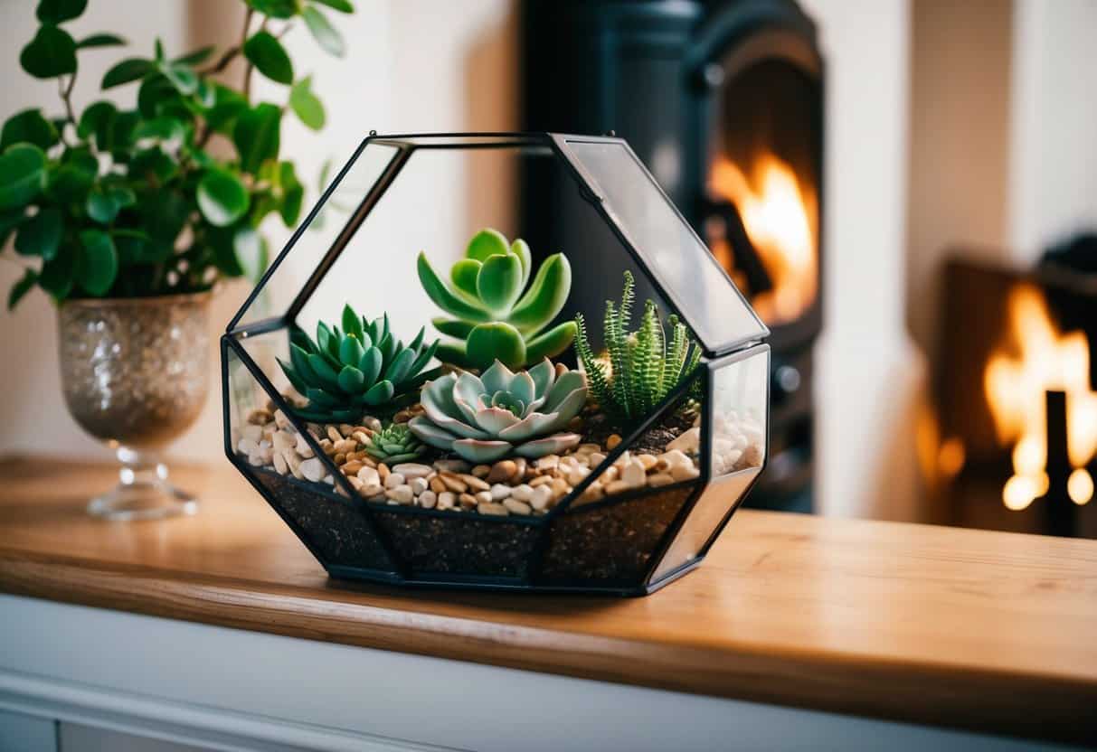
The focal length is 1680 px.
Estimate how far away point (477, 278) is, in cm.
79.9
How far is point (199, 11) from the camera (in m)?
1.161
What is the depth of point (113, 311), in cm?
93.0
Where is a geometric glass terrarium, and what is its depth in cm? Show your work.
Pixel: (498, 375)
Edges: (226, 335), (766, 415)
Size in the image = √((766 - 226)² + (415 - 335)²) = 546 px
True size ≈ 25.1 cm
Depth = focal length × true size / size in the image = 1680 × 25.1 / 546 = 77.2 cm
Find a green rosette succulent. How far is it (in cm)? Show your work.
Pixel: (503, 412)
Edges: (408, 423), (583, 403)
Size in the image = √((583 - 408)² + (423 - 403)²) = 176 px
True size ≈ 8.0 cm
Depth = focal length × true size / size in the image = 1680 × 8.0 / 176 = 76.4 cm
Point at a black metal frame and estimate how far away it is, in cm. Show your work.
Pixel: (536, 523)
Edges: (273, 264), (704, 554)
Size in the image = √((704 - 273)² + (554 - 264)²) = 519 px
True size ≈ 23.3 cm
Depth = focal length × true size / size in the image = 1680 × 23.3 / 519 = 75.4 cm
